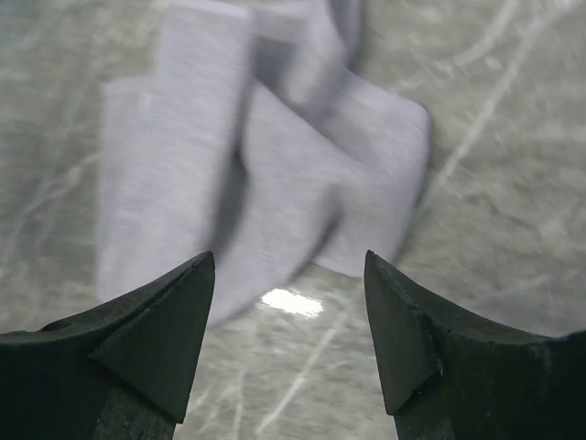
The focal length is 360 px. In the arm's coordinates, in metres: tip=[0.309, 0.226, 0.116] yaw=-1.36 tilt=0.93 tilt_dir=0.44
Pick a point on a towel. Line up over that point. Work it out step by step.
Towel: at (255, 153)
Where the gripper would land: (338, 248)
Gap right in the image ~ -0.048 m
Gap up in the image ~ 0.061 m
Image right, in the arm's axes = (cos(yaw), sin(yaw)) = (cos(-1.36), sin(-1.36)) = (0.209, -0.978)
Image up, in the arm's axes = (-sin(yaw), cos(yaw)) = (0.978, 0.209)
Move = gap right * image right + gap up * image up = -0.048 * (0.209, -0.978) + 0.061 * (0.978, 0.209) = (0.050, 0.060) m
Target = tip + move = (0.309, 0.226) + (0.050, 0.060) = (0.359, 0.286) m
Distance to move = sqrt(0.050**2 + 0.060**2) = 0.078 m
Lined up to begin with (within 0.02 m)? 0.078 >= 0.02, so no
